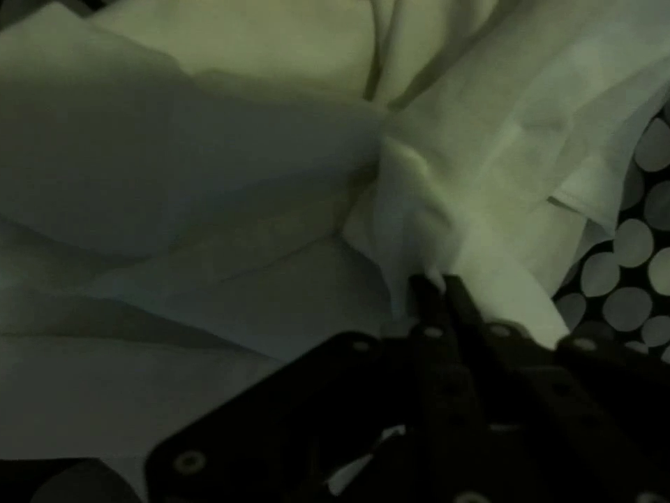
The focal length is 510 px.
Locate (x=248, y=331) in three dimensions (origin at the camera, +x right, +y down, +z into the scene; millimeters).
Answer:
(-28, 26, 166)

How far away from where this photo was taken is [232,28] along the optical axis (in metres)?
0.144

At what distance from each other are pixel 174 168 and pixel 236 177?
16 mm

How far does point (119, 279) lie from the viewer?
155 mm

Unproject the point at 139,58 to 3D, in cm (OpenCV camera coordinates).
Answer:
(-5.0, -4.9, 13.0)

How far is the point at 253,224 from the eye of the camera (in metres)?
0.158

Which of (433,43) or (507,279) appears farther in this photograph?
(507,279)

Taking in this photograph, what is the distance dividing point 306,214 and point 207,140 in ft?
0.131

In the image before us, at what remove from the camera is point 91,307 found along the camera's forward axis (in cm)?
16.9

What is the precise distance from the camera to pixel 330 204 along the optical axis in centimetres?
16.2

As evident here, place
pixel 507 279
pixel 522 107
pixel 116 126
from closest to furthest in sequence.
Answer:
pixel 116 126 < pixel 522 107 < pixel 507 279

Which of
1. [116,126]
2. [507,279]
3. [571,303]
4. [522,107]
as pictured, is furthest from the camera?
[571,303]

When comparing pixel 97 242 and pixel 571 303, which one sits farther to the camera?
pixel 571 303

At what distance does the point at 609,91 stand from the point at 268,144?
11.2 centimetres

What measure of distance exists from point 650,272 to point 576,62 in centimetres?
20.9

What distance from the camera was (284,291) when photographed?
0.542 ft

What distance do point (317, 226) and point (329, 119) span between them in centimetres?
3.5

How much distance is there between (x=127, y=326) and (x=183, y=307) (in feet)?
0.091

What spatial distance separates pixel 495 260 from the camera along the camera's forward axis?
0.175 m

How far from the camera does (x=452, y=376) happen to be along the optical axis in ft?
0.328

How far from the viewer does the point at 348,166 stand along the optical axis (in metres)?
0.156

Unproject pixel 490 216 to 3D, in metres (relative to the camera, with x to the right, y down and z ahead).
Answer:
(0.056, -0.012, 0.184)

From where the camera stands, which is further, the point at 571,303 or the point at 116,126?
the point at 571,303
